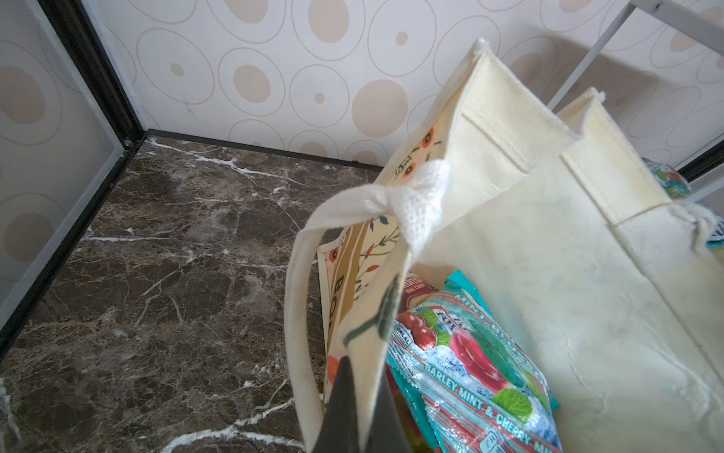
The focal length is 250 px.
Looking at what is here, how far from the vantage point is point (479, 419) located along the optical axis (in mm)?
157

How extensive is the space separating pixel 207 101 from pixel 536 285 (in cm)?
53.6

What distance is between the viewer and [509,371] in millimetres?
178

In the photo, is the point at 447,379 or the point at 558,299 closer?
the point at 447,379

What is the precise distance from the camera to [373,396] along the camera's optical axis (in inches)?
2.50

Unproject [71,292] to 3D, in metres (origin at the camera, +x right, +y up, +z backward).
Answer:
(-0.328, -0.069, -0.287)

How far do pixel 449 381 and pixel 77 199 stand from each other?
1.810ft

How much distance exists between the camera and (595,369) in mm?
204

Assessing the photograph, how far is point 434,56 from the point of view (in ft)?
1.337

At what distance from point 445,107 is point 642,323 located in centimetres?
20.4

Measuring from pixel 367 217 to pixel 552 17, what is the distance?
49.4 cm

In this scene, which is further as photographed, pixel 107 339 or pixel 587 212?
pixel 107 339

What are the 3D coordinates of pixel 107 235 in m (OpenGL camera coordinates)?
(-0.328, -0.011, -0.329)

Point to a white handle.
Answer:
(298, 298)

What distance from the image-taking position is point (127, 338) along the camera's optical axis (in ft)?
0.907

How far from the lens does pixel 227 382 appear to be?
27.6 cm

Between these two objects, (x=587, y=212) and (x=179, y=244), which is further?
(x=179, y=244)

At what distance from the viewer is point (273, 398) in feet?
0.910
